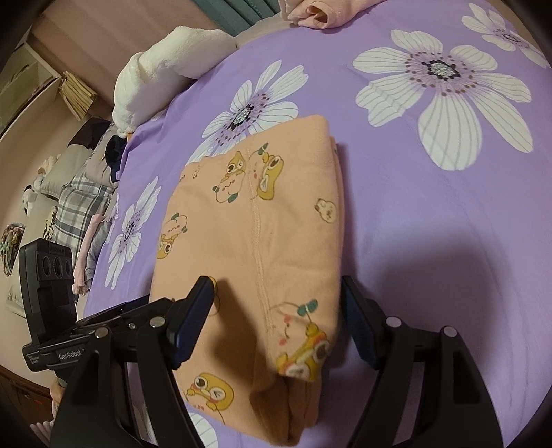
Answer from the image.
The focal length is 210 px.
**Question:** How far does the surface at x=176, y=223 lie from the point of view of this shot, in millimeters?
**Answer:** 189 mm.

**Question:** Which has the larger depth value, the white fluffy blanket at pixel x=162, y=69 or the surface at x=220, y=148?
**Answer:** The white fluffy blanket at pixel x=162, y=69.

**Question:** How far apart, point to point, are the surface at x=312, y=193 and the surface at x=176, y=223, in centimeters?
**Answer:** 14.1 cm.

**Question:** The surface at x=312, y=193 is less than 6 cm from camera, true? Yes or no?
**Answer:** No.

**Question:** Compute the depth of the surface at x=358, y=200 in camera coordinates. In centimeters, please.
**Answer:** 13.0 cm.

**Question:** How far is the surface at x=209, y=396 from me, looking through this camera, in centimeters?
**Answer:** 9.4 cm.

